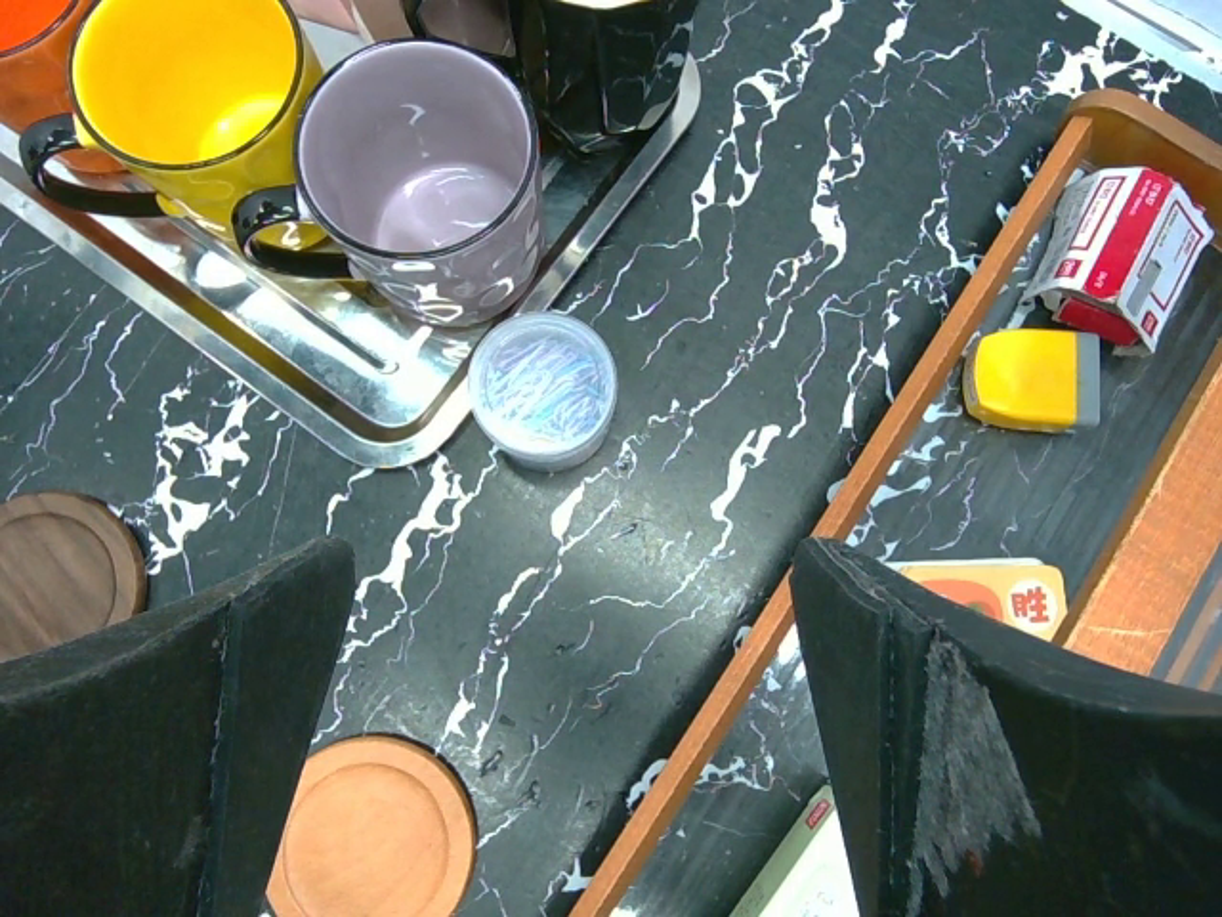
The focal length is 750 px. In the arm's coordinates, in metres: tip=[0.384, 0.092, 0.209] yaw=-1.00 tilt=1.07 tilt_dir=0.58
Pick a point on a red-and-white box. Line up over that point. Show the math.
Red-and-white box: at (1127, 243)
Where the gripper would land: (587, 584)
Gap right in the image ~ 0.235 m
Gap up in the image ~ 0.145 m
Image right, in the arm's axes = (cos(yaw), sin(yaw)) = (cos(-1.00), sin(-1.00)) = (0.540, -0.841)
Image up, in the arm's axes = (-sin(yaw), cos(yaw)) = (0.841, 0.540)
Move = gap right * image right + gap up * image up = 0.235 * (0.540, -0.841) + 0.145 * (0.841, 0.540) = (0.249, -0.119) m
Goal = tip + move = (0.384, 0.092) + (0.249, -0.119) = (0.633, -0.027) m
Length of the move = sqrt(0.249**2 + (-0.119)**2) = 0.276 m
Already lined up (within 0.02 m)? 0.276 >= 0.02, so no
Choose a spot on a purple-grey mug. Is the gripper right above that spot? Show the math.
Purple-grey mug: at (417, 138)
Where the gripper would land: (587, 584)
Gap right in the image ~ -0.075 m
Gap up in the image ~ 0.190 m
Image right, in the arm's axes = (cos(yaw), sin(yaw)) = (cos(-1.00), sin(-1.00)) = (0.540, -0.841)
Image up, in the arm's axes = (-sin(yaw), cos(yaw)) = (0.841, 0.540)
Move = gap right * image right + gap up * image up = -0.075 * (0.540, -0.841) + 0.190 * (0.841, 0.540) = (0.119, 0.166) m
Goal = tip + move = (0.384, 0.092) + (0.119, 0.166) = (0.503, 0.258) m
Length of the move = sqrt(0.119**2 + 0.166**2) = 0.204 m
Lined up (within 0.02 m)? 0.204 >= 0.02, so no
